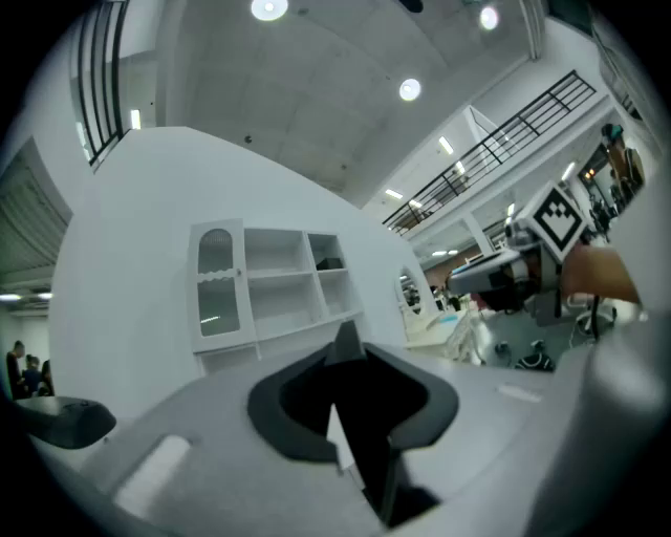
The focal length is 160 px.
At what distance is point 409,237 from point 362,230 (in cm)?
288.3

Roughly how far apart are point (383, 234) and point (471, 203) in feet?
8.332

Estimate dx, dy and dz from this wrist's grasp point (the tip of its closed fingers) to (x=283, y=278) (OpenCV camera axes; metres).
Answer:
(-0.350, 0.013, 0.839)

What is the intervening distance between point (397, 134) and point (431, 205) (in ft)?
7.755

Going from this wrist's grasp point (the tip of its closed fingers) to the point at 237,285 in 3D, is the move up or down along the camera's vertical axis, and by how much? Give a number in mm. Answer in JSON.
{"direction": "down", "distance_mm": 39}

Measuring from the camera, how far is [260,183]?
1398 mm

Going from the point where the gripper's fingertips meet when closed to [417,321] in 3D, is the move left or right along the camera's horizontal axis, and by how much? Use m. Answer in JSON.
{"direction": "right", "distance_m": 0.947}

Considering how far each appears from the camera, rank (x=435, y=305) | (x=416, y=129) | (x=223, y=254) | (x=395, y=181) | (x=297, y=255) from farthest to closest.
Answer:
(x=395, y=181) → (x=416, y=129) → (x=435, y=305) → (x=297, y=255) → (x=223, y=254)

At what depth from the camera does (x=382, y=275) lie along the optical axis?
179.5 cm

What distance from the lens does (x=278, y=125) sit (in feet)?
9.807

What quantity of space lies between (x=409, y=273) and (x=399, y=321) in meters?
0.751

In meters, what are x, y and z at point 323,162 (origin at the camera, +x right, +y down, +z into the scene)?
(-0.477, -3.293, 4.372)

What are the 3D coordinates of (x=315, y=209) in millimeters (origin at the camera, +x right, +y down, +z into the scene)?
(-260, -644, 1666)

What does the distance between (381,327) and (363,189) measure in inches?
202.15

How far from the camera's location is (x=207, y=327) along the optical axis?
1.890 ft

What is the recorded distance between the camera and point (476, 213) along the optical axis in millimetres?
3041

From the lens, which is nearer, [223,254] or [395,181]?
[223,254]

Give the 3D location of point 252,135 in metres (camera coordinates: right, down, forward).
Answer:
(-2.118, -3.234, 2.912)

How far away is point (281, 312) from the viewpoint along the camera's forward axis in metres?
1.032

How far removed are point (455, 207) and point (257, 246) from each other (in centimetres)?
410.4

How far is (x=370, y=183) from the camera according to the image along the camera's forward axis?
5.021 metres

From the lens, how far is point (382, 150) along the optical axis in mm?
4243

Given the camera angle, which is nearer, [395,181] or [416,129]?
[416,129]

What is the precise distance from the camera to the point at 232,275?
0.730 metres

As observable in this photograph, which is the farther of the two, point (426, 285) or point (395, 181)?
point (395, 181)

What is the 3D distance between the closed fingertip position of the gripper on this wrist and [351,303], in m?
1.088

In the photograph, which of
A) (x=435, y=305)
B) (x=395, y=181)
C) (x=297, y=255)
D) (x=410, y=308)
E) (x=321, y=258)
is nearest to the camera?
(x=297, y=255)
